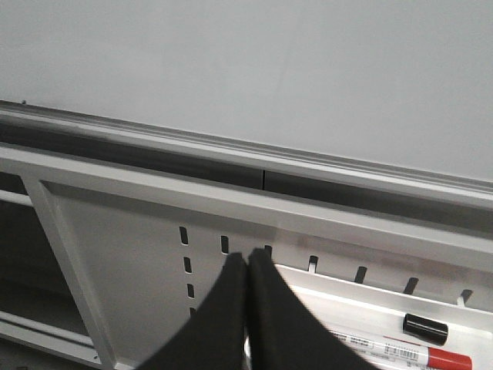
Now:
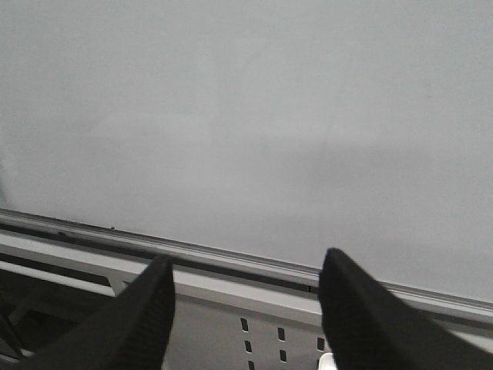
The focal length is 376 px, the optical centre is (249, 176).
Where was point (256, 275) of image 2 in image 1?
[198, 163]
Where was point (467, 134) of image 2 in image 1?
out of view
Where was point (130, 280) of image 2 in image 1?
[47, 180]
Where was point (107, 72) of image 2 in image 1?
out of view
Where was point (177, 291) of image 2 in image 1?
[105, 190]
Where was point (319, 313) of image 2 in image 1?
[268, 207]
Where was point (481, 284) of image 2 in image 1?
[453, 157]
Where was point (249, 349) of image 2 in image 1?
[189, 269]
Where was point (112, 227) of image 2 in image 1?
[24, 102]
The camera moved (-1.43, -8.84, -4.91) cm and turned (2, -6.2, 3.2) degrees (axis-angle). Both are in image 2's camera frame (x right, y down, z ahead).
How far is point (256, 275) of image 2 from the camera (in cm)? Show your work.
Same point in image 1: (198, 163)
Lens distortion: small
Corrected for the turn = (198, 163) rotated by (-2, 6.2, -3.2) degrees = (239, 178)
Shift in y = 178 − 275 = -97 px
Pixels from centre = 178 − 176 = 2 px
Depth = (focal length × move down − pixels from centre × move ahead) / shift = (376 × (-8.84) − 2 × (-4.91)) / (-97) = (-3323.84 − (-9.82)) / (-97) = -3314.02 / (-97) = 34.2 cm
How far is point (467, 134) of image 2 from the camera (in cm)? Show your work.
Same point in image 1: out of view, so can't triangulate
Depth ≈ 21.1 cm
